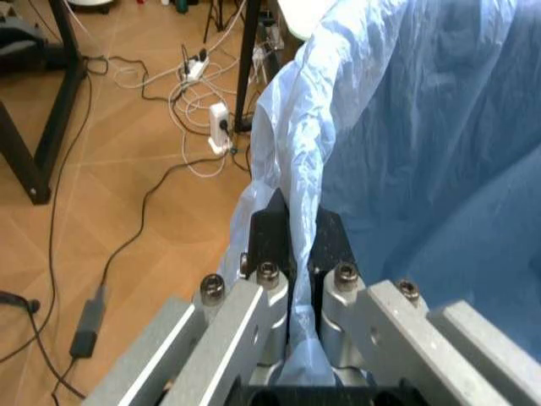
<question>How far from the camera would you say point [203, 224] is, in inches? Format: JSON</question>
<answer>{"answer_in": 42.5}</answer>
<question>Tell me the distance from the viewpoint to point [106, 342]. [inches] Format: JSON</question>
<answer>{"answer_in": 32.4}</answer>
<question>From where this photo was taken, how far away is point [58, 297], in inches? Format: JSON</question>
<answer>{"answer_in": 34.5}</answer>
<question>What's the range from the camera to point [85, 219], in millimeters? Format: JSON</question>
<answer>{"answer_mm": 1036}</answer>
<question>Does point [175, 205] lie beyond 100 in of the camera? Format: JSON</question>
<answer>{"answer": false}</answer>
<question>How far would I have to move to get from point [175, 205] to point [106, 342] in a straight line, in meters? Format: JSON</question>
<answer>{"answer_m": 0.442}</answer>
